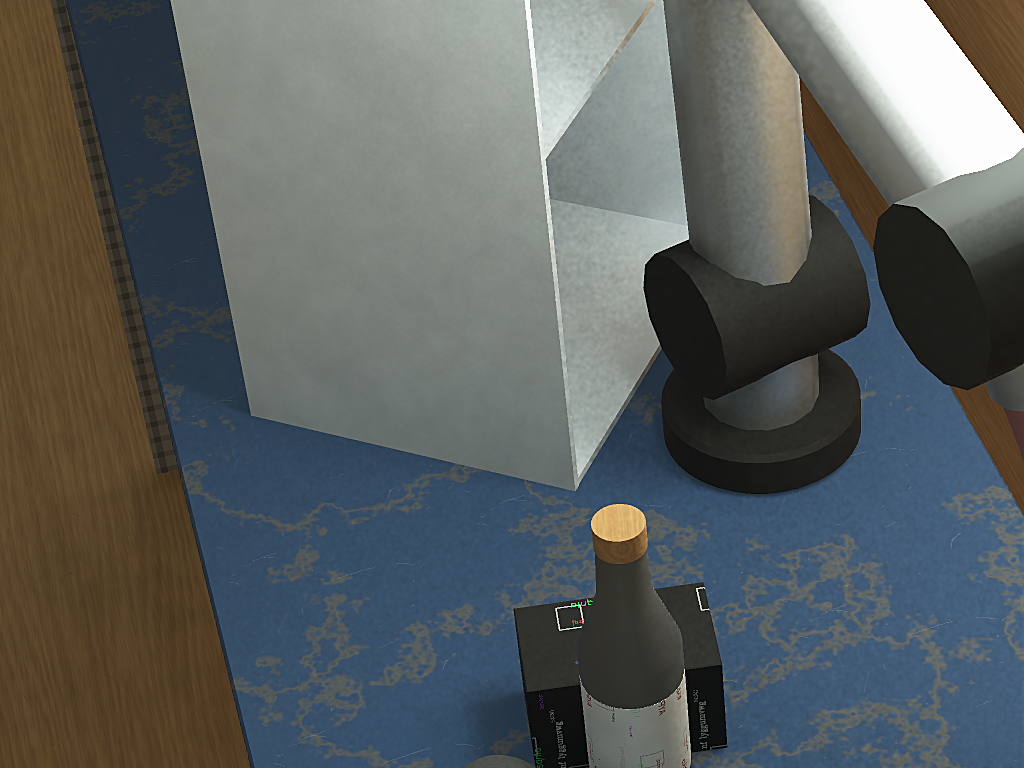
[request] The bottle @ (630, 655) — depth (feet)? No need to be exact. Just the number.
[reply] 5
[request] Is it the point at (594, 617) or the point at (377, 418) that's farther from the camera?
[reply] point at (377, 418)
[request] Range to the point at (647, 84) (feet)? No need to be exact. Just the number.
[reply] 7
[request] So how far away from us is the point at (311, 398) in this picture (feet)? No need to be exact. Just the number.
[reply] 7
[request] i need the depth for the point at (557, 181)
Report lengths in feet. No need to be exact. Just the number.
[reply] 7
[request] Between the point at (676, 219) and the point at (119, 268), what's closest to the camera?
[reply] point at (676, 219)
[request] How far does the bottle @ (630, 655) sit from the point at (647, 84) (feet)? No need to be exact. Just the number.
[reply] 2
